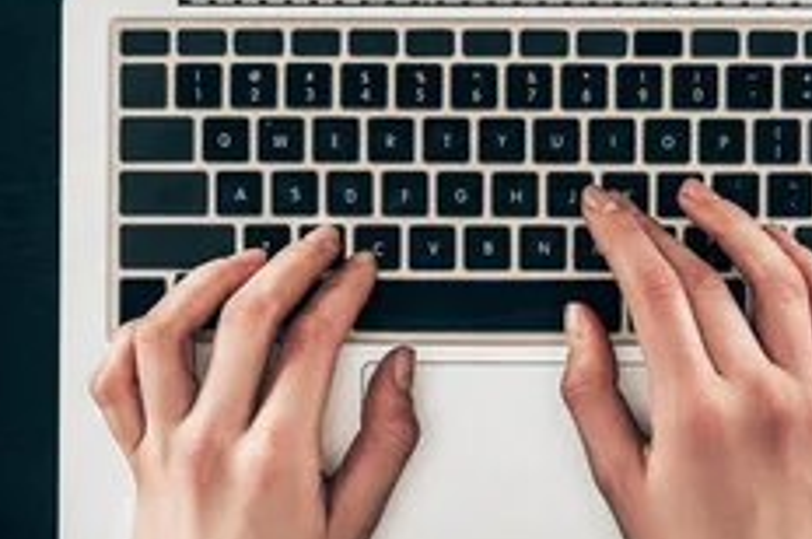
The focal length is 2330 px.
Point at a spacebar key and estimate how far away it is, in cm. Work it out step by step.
Position in the image: (484, 306)
Edges: (358, 316), (617, 302)
Size in pixels = √((617 - 358)² + (316 - 302)²) = 259 px
True size ≈ 8.8 cm
Distance = focal length × true size / size in pixels = 2330 × 8.8 / 259 = 79.2 cm
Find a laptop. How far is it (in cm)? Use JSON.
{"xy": [519, 78], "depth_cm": 78.9}
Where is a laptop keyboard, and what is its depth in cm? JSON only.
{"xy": [512, 155], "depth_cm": 78.9}
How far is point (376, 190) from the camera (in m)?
0.787
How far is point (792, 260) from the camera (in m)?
0.778
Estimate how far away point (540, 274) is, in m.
0.787
